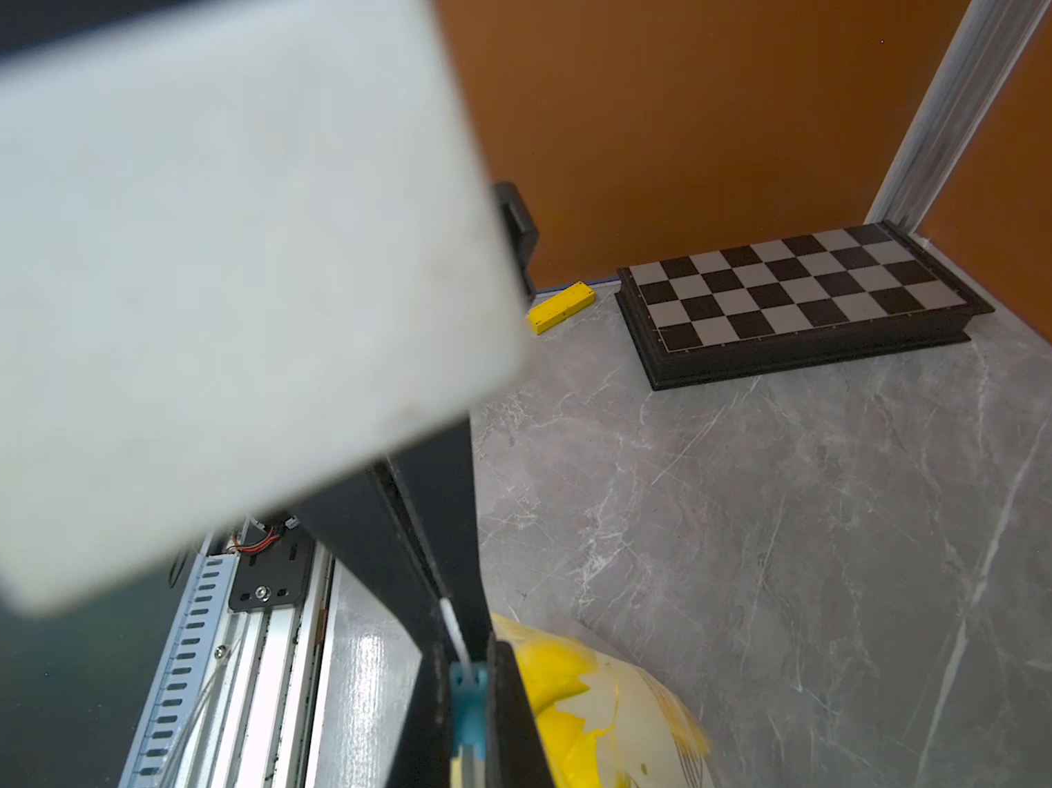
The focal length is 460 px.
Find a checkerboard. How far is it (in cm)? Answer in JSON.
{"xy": [838, 280], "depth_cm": 49.8}
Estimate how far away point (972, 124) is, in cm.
51.7
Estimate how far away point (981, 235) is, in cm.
52.6
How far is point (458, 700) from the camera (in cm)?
9.0
